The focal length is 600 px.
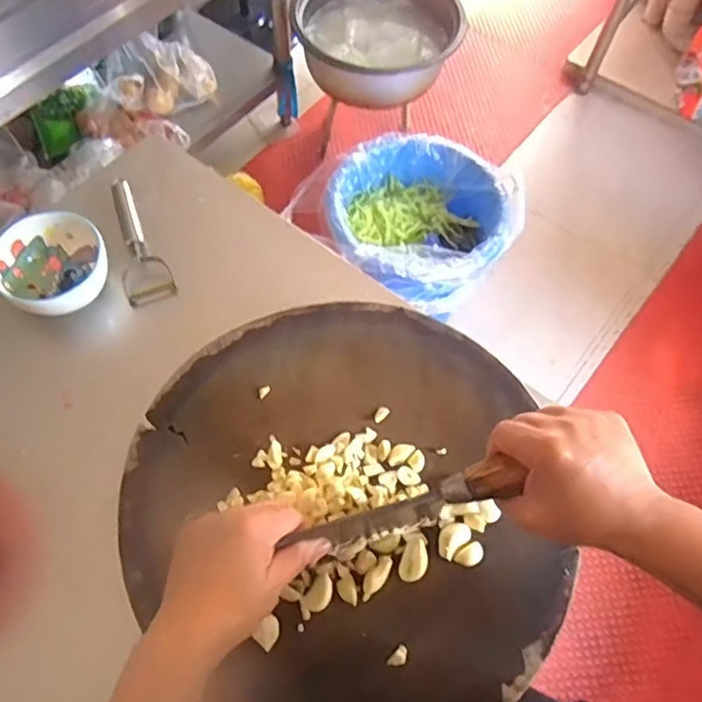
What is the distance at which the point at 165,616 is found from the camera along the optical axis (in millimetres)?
347

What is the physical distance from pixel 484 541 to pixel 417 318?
215 millimetres

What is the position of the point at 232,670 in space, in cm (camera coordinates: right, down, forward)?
(-8.9, 24.1, 43.7)

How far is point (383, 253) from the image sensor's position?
1.22m

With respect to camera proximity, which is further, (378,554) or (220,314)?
(220,314)

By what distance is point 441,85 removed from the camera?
206.2 cm

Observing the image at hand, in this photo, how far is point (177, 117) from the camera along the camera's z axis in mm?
1638

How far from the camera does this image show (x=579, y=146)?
2.04 metres

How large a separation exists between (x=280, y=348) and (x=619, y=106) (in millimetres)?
1870

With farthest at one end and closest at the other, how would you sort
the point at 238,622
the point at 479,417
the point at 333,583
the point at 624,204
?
the point at 624,204 > the point at 479,417 > the point at 333,583 > the point at 238,622

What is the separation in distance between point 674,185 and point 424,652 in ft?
6.07

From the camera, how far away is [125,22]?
172.2 cm

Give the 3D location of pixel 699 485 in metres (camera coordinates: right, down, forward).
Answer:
(0.864, 0.336, 1.521)

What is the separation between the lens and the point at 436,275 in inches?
47.39

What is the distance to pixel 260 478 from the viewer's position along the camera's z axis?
1.705 feet

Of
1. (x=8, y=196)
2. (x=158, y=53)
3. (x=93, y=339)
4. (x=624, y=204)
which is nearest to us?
(x=93, y=339)

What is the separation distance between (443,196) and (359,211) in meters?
0.25

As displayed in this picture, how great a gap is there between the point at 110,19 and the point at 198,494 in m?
1.69

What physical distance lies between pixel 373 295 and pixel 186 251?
222 millimetres

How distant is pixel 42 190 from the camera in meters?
1.37

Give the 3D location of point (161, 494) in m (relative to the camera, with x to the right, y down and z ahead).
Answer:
(-0.163, 0.124, 0.501)

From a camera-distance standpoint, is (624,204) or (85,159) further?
(624,204)

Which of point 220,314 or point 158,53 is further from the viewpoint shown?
point 158,53
